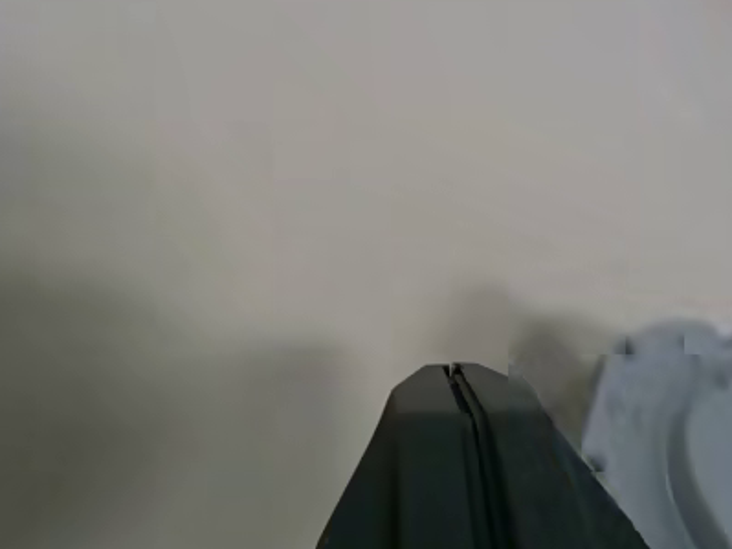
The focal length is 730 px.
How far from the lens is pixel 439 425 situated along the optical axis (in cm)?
7.3

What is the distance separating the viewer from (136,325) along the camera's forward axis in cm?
12.2

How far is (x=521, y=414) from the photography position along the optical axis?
2.90 inches

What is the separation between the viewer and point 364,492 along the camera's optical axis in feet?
0.225

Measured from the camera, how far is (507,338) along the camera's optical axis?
18.3cm

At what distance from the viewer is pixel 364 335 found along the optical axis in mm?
154

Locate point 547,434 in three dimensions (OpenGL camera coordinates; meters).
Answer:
(0.018, -0.016, -0.071)

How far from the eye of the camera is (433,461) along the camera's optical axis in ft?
0.224

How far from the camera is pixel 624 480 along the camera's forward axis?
0.453 ft

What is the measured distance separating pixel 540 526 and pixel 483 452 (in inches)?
0.42

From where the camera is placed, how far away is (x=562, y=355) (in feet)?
0.635

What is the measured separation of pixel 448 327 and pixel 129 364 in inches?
3.14

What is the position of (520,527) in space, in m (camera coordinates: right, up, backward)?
(0.013, -0.022, -0.060)

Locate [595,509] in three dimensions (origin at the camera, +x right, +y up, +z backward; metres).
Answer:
(0.021, -0.021, -0.063)
